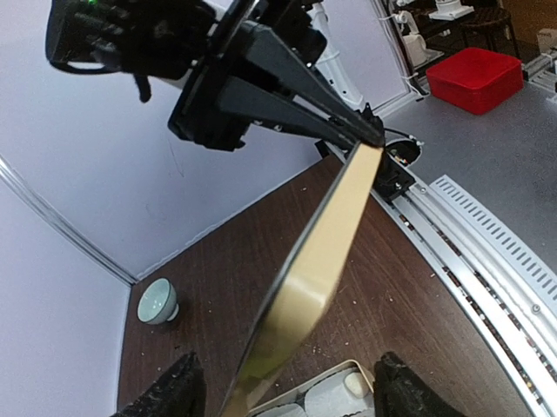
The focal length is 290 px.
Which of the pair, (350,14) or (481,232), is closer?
(481,232)

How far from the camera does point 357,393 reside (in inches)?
11.91

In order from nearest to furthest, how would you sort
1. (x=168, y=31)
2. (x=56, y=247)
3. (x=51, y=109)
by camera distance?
(x=168, y=31), (x=51, y=109), (x=56, y=247)

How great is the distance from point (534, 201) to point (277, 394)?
1.566 ft

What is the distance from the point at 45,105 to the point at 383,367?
81.6cm

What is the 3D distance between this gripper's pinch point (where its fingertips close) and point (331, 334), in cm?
32.9

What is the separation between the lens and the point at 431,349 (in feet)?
1.002

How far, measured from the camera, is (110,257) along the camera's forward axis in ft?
2.605

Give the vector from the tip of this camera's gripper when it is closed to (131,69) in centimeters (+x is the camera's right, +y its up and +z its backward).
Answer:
(-5.0, 10.0, 1.7)

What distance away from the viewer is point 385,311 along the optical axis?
0.375 meters

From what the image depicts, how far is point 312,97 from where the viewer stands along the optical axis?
12.3 cm

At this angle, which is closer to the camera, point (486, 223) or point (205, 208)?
point (486, 223)

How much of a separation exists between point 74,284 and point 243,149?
584 mm

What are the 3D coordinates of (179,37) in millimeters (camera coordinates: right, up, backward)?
(-37, 62, -84)

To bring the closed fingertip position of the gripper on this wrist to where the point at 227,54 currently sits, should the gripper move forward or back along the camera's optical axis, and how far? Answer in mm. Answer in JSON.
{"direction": "forward", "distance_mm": 37}

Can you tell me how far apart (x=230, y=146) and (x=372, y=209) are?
37.7 cm

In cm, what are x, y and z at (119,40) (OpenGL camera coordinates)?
(-4.8, 5.1, -6.4)

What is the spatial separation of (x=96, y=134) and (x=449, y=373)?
0.825 metres

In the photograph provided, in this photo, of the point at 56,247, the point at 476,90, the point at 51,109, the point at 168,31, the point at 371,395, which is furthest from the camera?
the point at 56,247

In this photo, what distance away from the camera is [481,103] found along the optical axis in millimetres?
485

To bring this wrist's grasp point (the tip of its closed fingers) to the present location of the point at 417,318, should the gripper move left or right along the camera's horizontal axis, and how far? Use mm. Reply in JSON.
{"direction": "right", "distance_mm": 170}

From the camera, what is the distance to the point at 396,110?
26.46 inches

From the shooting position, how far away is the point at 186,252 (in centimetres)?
74.4

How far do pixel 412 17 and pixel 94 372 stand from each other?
1535 mm

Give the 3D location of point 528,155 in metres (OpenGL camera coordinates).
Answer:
(0.421, 0.107, -0.383)

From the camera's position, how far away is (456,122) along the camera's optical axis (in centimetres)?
53.3

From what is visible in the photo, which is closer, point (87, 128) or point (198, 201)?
point (87, 128)
